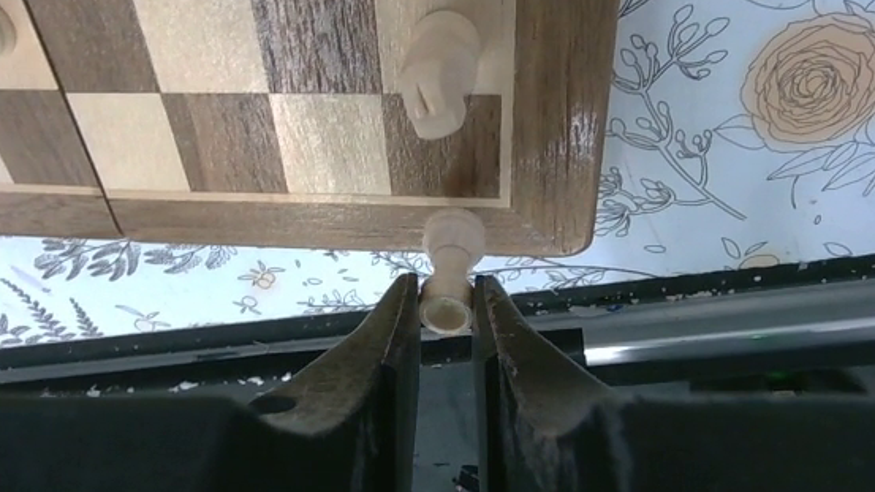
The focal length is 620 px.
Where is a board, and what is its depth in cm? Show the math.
Location: (228, 16)
Edge pixels: (22, 23), (611, 43)
Apparent size = sqrt((611 - 22)^2 + (43 - 23)^2) = 589 px
Real size ≈ 14.7 cm
Distance from the camera = focal length * real size / apparent size = 620 * 14.7 / 589 = 15.5 cm
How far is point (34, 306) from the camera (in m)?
0.26
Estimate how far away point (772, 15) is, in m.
0.16
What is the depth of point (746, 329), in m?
0.22
